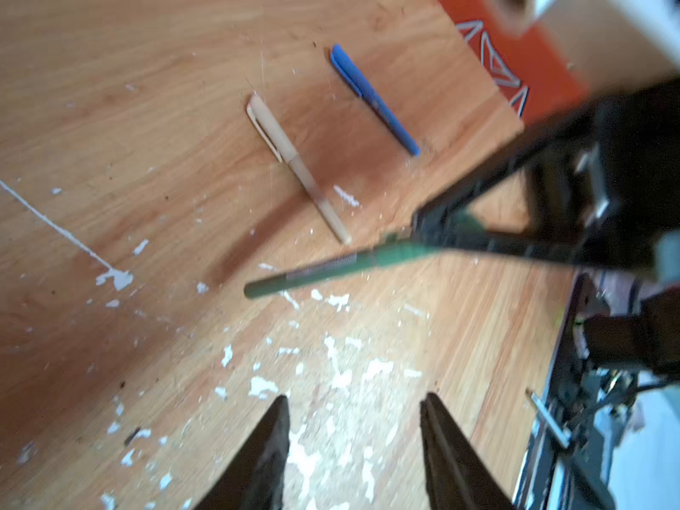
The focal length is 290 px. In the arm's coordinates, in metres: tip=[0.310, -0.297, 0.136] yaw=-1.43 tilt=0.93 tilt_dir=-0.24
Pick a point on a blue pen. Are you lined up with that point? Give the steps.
Blue pen: at (343, 64)
Going straight down, the gripper lands at: (271, 387)
Offset right in the image ≈ 0.043 m
Offset up in the image ≈ 0.286 m
Image right, in the arm's axes = (cos(yaw), sin(yaw)) = (cos(-1.43), sin(-1.43)) = (0.140, -0.990)
Image up, in the arm's axes = (-sin(yaw), cos(yaw)) = (0.990, 0.140)
Move = offset right × image right + offset up × image up = 0.043 × (0.140, -0.990) + 0.286 × (0.990, 0.140) = (0.289, -0.003) m
Goal = tip + move = (0.310, -0.297) + (0.289, -0.003) = (0.599, -0.300) m
Distance to move = √(0.289² + (-0.003)²) = 0.289 m
Lined up (within 0.02 m)? 0.289 ≥ 0.02, so no
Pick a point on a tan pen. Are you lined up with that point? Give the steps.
Tan pen: at (260, 115)
Going straight down, the gripper lands at: (271, 387)
Offset right in the image ≈ -0.030 m
Offset up in the image ≈ 0.193 m
Image right, in the arm's axes = (cos(yaw), sin(yaw)) = (cos(-1.43), sin(-1.43)) = (0.140, -0.990)
Image up, in the arm's axes = (-sin(yaw), cos(yaw)) = (0.990, 0.140)
Move = offset right × image right + offset up × image up = -0.030 × (0.140, -0.990) + 0.193 × (0.990, 0.140) = (0.187, 0.057) m
Goal = tip + move = (0.310, -0.297) + (0.187, 0.057) = (0.497, -0.240) m
Distance to move = √(0.187² + 0.057²) = 0.195 m
Lined up (within 0.02 m)? 0.195 ≥ 0.02, so no
